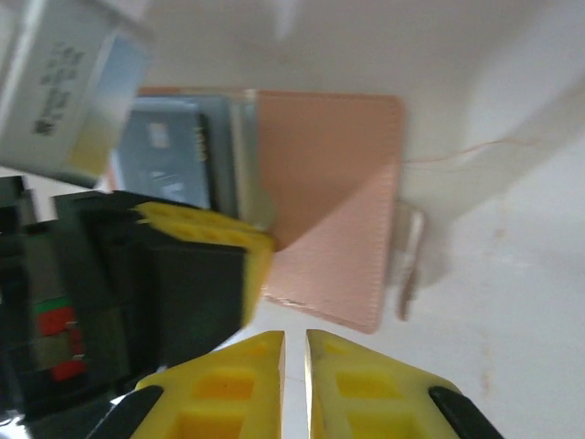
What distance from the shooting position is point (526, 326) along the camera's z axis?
144mm

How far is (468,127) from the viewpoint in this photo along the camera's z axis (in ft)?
0.409

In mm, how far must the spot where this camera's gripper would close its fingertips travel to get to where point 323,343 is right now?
15

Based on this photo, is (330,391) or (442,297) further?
(442,297)

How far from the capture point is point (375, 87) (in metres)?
0.132

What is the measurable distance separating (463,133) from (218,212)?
4.39 inches

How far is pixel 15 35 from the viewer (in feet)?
0.234

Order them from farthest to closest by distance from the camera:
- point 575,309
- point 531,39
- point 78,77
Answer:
point 575,309 → point 531,39 → point 78,77

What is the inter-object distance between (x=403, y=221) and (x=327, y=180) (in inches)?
1.41

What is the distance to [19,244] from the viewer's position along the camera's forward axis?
0.110 meters

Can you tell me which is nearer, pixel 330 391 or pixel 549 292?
pixel 330 391

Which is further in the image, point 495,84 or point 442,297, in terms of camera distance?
point 442,297

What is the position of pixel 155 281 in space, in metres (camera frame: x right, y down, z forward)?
(-0.043, 0.020, 0.114)

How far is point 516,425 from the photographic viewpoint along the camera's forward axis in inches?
6.46

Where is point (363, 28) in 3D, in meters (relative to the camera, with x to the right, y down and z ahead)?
(0.026, -0.067, 0.126)

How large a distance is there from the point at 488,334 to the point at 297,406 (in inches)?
5.04

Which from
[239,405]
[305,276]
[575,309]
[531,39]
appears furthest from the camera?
[305,276]

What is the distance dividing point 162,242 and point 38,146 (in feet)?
0.149

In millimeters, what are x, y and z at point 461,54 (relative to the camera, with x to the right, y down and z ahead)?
(56, -54, 117)

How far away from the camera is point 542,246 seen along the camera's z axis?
0.130 m

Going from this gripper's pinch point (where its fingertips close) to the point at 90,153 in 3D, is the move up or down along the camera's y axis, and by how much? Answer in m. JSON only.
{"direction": "up", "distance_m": 0.050}

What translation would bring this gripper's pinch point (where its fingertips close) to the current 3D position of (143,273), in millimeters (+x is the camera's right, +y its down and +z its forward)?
(-48, -16, 21)

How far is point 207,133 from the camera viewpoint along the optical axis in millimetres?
158

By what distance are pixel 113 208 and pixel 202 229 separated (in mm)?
33

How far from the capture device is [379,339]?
176 millimetres

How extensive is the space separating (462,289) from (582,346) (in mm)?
47

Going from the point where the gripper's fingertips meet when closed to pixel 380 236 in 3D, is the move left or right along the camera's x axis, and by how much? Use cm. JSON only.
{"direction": "right", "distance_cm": 3.7}
